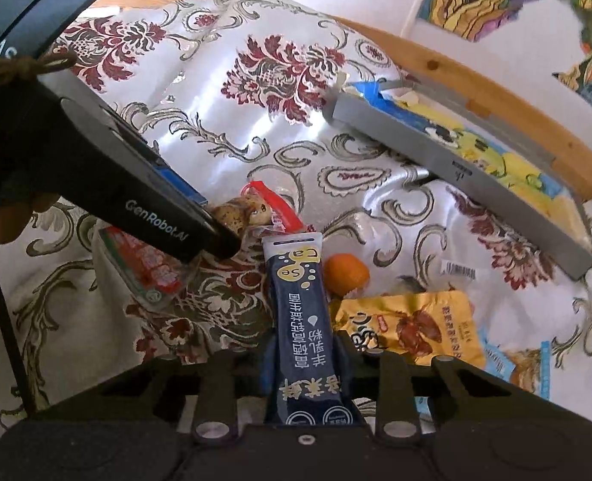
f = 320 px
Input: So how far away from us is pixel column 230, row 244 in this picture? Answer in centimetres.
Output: 17.9 centimetres
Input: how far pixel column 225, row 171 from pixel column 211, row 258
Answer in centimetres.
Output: 10.3 centimetres
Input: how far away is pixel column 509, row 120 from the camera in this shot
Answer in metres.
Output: 0.440 metres
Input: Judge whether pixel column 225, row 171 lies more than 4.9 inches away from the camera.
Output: yes
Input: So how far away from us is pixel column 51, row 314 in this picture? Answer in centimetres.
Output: 13.3 centimetres
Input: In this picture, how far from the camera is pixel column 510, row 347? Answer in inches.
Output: 8.2 inches
